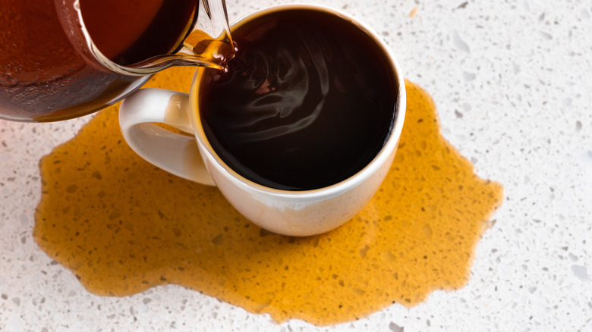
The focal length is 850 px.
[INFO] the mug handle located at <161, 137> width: 2.9 cm
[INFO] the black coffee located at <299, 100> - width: 8.2 cm
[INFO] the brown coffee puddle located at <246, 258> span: 21.7 cm
